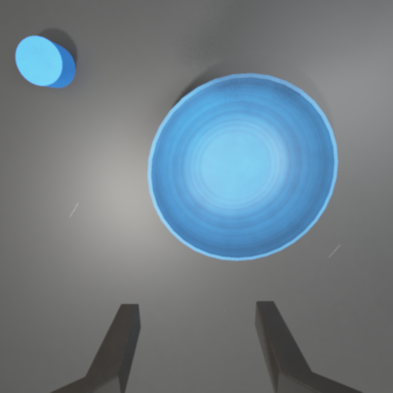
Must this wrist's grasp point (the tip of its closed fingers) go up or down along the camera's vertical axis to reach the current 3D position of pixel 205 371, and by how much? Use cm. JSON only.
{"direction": "down", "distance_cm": 20.5}

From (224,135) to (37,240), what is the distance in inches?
9.31

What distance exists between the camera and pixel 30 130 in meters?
0.273

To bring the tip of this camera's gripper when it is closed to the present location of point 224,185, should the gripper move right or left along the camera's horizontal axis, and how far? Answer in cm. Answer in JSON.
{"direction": "right", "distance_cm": 3.0}

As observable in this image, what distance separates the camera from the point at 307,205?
27.3cm

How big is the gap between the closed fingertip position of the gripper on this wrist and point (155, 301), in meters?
0.278

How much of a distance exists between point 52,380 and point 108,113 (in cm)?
36.3

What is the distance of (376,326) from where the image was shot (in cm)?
36.7

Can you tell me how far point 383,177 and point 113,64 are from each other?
0.998 ft

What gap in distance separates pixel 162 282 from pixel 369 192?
26.0 centimetres

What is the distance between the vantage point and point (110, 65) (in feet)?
0.846

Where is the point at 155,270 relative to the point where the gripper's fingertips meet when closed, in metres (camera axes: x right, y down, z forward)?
(-0.048, 0.052, 0.243)

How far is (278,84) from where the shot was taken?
22.7 centimetres

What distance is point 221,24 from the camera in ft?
0.824

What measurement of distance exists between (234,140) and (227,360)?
11.66 inches

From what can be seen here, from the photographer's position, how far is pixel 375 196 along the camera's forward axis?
310 millimetres

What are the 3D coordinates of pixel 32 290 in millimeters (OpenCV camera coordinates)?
(-196, 112, 329)

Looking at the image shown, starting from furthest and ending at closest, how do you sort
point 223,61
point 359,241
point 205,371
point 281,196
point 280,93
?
1. point 205,371
2. point 359,241
3. point 281,196
4. point 223,61
5. point 280,93

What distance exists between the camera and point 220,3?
0.246 meters

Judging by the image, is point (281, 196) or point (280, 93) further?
point (281, 196)

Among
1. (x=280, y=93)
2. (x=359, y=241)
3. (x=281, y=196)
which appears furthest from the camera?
(x=359, y=241)

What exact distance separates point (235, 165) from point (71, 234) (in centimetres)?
19.7

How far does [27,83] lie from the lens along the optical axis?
260mm

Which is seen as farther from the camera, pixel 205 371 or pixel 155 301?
pixel 205 371

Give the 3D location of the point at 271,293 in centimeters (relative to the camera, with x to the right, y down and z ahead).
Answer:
(9.4, 12.1, 34.4)

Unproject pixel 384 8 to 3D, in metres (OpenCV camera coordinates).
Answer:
(0.172, -0.172, 0.253)
